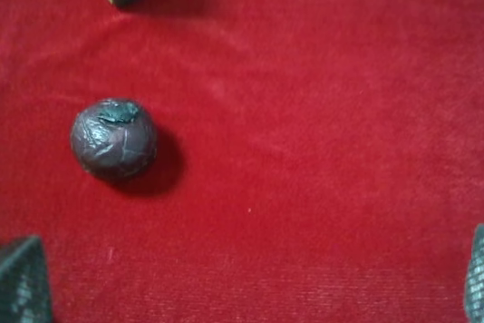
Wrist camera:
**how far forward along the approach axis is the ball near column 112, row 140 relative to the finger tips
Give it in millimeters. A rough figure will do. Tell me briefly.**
Around 234 millimetres to go.

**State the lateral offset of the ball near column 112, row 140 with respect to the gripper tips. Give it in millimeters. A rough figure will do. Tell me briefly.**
Estimate: 86 millimetres left.

